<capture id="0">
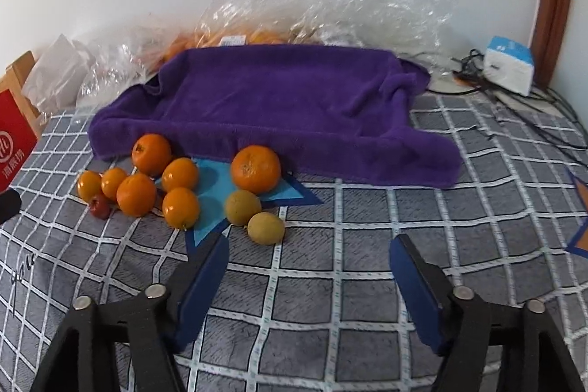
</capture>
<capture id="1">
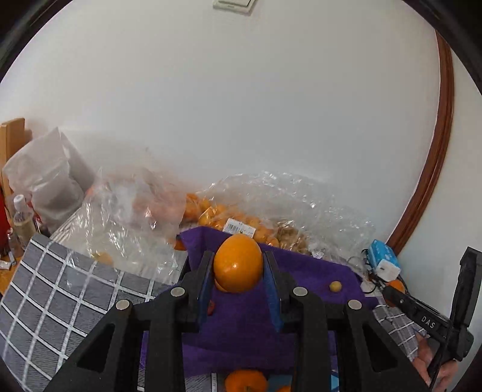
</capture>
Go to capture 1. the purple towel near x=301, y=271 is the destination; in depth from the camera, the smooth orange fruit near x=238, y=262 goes farther
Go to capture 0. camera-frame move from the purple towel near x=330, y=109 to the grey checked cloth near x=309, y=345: 24 mm to the left, 164 mm down and 154 mm back
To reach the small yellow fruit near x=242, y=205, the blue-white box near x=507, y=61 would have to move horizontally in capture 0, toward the left.
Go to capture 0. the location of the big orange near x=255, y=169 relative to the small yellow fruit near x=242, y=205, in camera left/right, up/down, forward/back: 7 mm to the right, 26 mm up and 14 mm forward
